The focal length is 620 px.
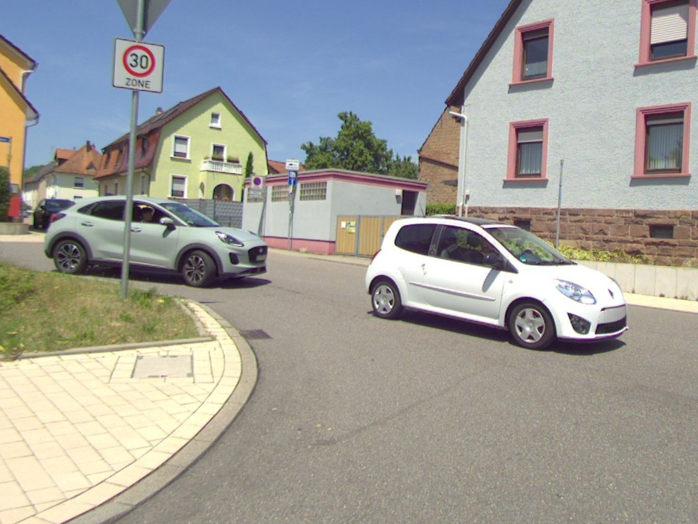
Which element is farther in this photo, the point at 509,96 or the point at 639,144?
the point at 509,96

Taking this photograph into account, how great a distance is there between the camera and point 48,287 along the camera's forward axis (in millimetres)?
8575

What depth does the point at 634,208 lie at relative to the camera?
50.6 feet

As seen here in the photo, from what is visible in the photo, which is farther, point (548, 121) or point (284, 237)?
point (284, 237)

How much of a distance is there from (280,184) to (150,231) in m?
18.4

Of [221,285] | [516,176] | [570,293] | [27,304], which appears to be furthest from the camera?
[516,176]

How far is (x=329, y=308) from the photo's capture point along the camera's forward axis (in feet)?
31.1

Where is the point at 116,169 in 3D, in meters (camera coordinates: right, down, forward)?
(-19.23, -7.43, 52.53)

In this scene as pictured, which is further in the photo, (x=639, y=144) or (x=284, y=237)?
(x=284, y=237)

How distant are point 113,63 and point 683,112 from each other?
13.2 meters

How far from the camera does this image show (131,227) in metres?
11.6

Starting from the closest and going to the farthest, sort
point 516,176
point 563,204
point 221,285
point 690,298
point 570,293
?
1. point 570,293
2. point 221,285
3. point 690,298
4. point 563,204
5. point 516,176

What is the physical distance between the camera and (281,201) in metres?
28.2

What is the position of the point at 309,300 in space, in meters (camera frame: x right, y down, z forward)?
(-0.63, 0.61, 10.25)

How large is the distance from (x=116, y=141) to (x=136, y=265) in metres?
48.5

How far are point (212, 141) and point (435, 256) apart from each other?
42239mm

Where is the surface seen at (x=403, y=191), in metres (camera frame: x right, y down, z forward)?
(2.37, -2.92, 26.76)

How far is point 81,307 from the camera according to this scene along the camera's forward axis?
24.6 ft

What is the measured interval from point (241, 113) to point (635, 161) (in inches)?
1493

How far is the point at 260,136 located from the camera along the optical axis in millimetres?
49680

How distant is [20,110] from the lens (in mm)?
24936

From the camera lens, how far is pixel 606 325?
7.00 metres

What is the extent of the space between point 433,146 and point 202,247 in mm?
25181
